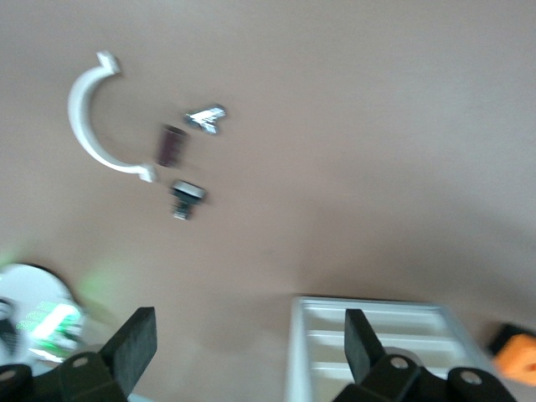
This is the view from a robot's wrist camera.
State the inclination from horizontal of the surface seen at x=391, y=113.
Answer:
0 degrees
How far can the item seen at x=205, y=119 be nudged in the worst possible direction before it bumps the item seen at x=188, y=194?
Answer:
9.4 centimeters
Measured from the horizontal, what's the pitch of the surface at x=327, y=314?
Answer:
15 degrees
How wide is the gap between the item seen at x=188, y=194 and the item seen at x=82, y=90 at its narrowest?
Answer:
3.0 centimeters
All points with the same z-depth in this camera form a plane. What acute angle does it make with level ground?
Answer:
22 degrees
